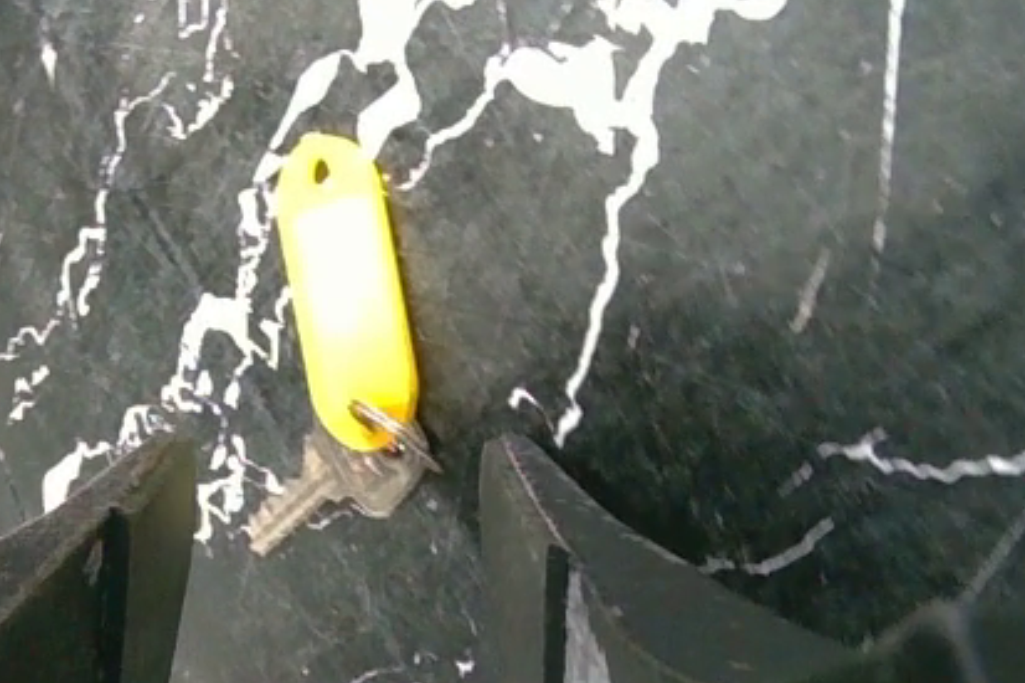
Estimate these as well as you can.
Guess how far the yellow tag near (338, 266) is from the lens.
16.4 cm
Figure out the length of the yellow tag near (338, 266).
4.9 cm
